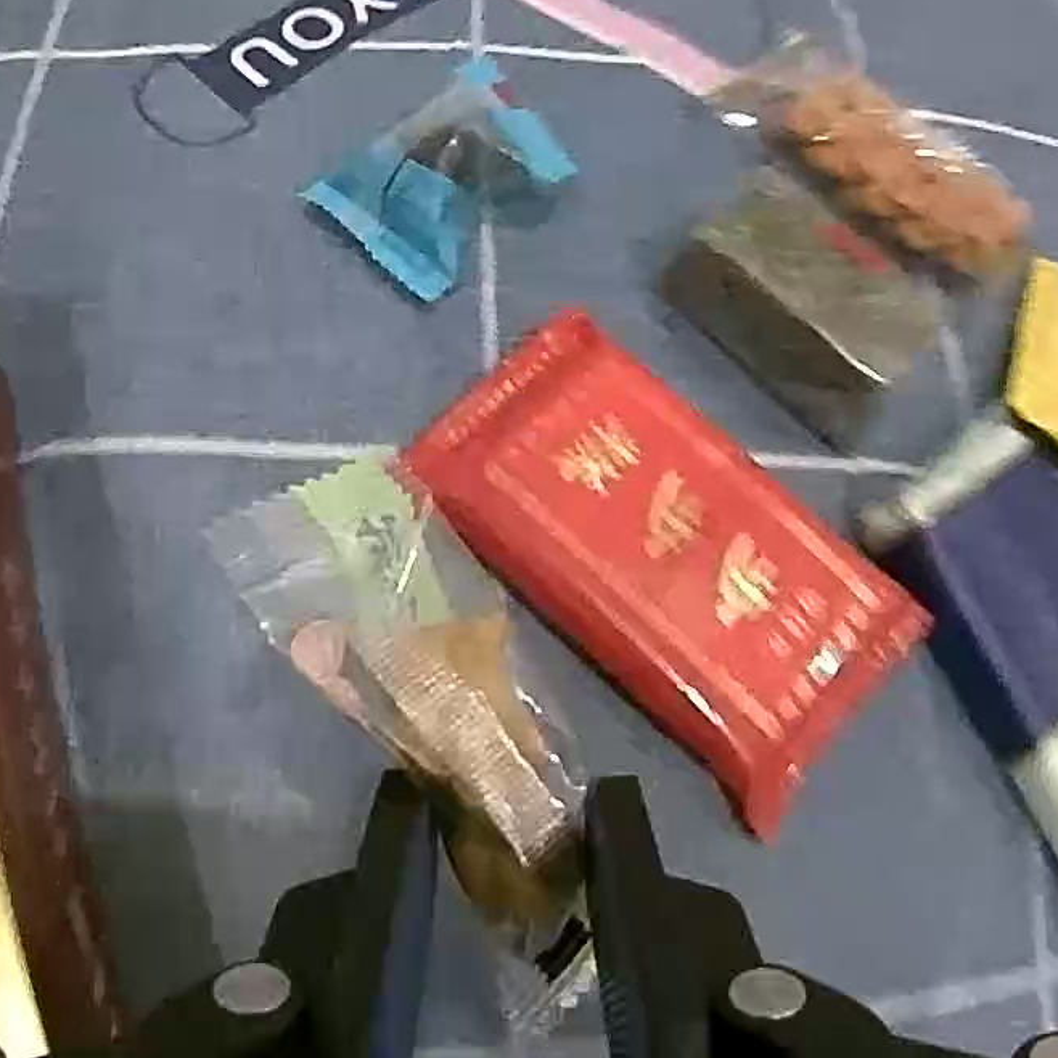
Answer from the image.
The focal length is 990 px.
What's the overall length of the red pack at x=616, y=510? In cm, please.

10.4 centimetres.

I'd like to know the width of the red pack at x=616, y=510. In cm, please.

5.4 centimetres.

